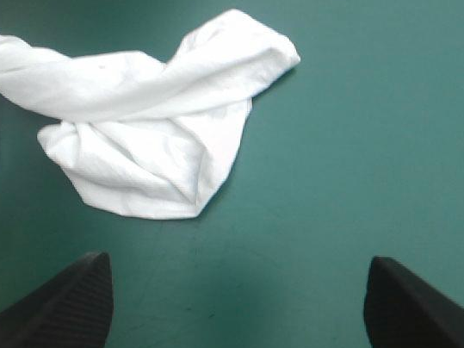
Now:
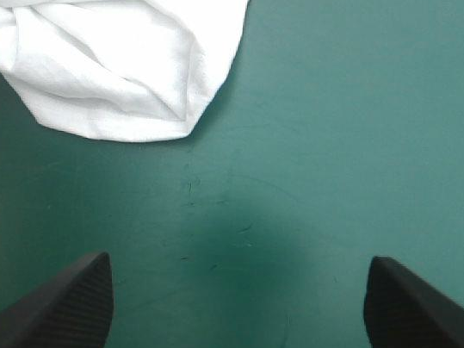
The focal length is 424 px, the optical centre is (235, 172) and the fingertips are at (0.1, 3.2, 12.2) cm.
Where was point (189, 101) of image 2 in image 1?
[199, 192]
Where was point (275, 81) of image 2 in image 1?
[263, 178]
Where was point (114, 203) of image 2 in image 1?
[137, 265]
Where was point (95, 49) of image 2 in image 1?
[133, 153]
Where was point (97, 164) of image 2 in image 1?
[126, 235]
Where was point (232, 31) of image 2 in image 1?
[232, 142]
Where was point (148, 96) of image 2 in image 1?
[169, 186]
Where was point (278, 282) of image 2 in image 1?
[261, 329]
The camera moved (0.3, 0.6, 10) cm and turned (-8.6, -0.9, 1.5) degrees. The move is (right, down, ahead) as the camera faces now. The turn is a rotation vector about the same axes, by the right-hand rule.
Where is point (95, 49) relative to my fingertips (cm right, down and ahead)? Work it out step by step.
Match in image 1: (133, 153)
Lens distortion: small
Corrected for the turn = (133, 153) rotated by (8.6, 0.9, -1.5) degrees = (137, 91)
Disparity in x = 137 − 95 = 42 px
Pixels from centre = 137 − 235 = -98 px
Depth = (focal length × move right − pixels from centre × move ahead) / disparity = (424 × 0.3 − (-98) × 10) / 42 = (127.2 − (-980)) / 42 = 1107.2 / 42 = 26.4 cm
Right of the camera = (x − centre x) × depth / focal length = (95 − 235) × 26.4 / 424 = -8.7 cm
Down from the camera = (y − centre y) × depth / focal length = (49 − 172) × 26.4 / 424 = -7.7 cm
Offset = (right, down, depth) − fingertips = (-8.7, -7.7, 26.4) − (0.1, 3.2, 12.2) = (-8.8, -10.9, 14.2) cm
Would closing now pinch that exact spot? no
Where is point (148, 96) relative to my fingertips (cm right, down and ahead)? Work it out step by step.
Match in image 1: (169, 186)
Lens distortion: small
Corrected for the turn = (169, 186) rotated by (8.6, 0.9, -1.5) degrees = (175, 124)
Disparity in y = 124 − 96 = 28 px
Pixels from centre = 124 − 172 = -48 px
Depth = (focal length × move down − pixels from centre × move ahead) / disparity = (424 × 0.6 − (-48) × 10) / 28 = (254.4 − (-480)) / 28 = 734.4 / 28 = 26.2 cm
Right of the camera = (x − centre x) × depth / focal length = (148 − 235) × 26.2 / 424 = -5.4 cm
Down from the camera = (y − centre y) × depth / focal length = (96 − 172) × 26.2 / 424 = -4.7 cm
Offset = (right, down, depth) − fingertips = (-5.4, -4.7, 26.2) − (0.1, 3.2, 12.2) = (-5.5, -7.9, 14.0) cm
Would closing now pinch that exact spot? no
